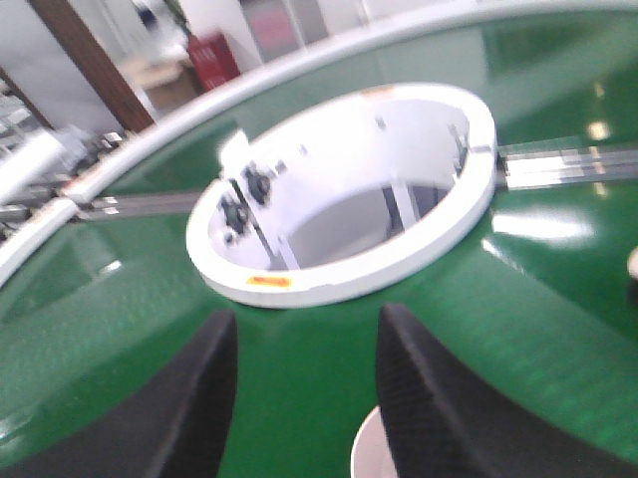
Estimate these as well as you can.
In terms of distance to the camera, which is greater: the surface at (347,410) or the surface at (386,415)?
surface at (347,410)

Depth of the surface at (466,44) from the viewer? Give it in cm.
130.4

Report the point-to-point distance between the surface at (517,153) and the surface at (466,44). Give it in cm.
59.7

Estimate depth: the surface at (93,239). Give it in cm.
113.0

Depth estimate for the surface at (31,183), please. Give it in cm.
164.9

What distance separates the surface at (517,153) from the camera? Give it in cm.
82.6

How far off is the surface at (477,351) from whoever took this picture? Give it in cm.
54.0

